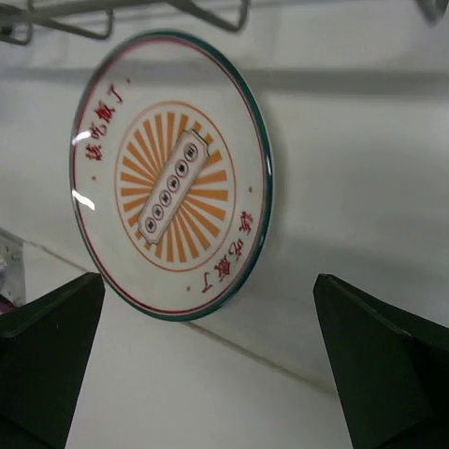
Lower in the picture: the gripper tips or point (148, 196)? the gripper tips
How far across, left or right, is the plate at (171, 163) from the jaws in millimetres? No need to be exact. 25 left
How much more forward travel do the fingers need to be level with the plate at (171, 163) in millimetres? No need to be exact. 125
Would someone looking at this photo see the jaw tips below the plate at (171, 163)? yes
